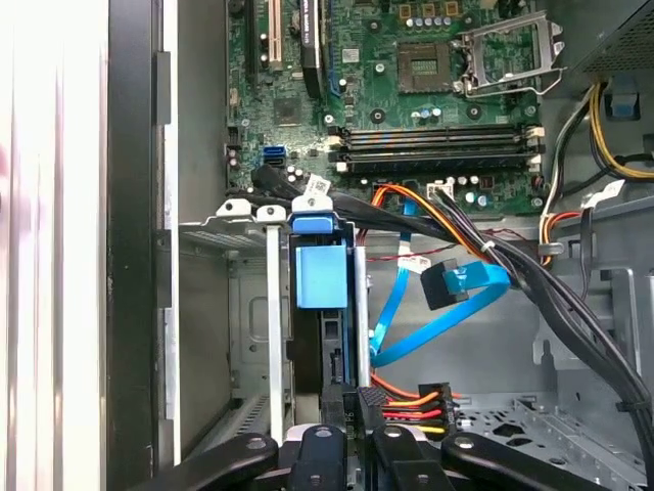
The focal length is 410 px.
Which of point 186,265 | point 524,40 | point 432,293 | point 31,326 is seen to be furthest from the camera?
point 31,326

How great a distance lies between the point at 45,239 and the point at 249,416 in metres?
0.236

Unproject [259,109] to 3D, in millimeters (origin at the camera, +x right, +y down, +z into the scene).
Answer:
(-52, -112, 323)

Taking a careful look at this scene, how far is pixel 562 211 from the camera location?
0.315 meters

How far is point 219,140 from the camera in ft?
0.990

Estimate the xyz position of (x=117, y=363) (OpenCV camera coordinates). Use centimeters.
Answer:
(-8.1, 4.4, 15.7)

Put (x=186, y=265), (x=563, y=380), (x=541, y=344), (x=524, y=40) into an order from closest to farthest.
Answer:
(x=186, y=265)
(x=541, y=344)
(x=563, y=380)
(x=524, y=40)

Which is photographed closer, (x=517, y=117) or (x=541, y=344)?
(x=541, y=344)

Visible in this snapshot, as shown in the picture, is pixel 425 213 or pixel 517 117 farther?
pixel 517 117

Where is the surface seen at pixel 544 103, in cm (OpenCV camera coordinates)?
(17.6, -11.8, 32.3)

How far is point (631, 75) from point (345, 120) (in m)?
0.209

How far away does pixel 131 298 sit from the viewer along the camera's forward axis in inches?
6.26

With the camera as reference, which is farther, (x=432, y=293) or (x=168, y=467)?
(x=432, y=293)

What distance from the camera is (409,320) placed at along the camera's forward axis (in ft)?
1.065

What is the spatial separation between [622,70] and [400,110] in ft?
0.509

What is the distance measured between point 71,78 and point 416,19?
30.2cm

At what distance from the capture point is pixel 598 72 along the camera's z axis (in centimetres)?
28.3

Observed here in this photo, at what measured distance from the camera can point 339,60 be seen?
0.324m

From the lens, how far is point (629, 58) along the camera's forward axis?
10.54 inches

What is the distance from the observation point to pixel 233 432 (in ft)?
0.799

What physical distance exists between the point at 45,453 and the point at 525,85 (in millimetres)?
483

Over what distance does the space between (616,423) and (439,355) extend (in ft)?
0.389

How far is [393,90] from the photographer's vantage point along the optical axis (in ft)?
1.048
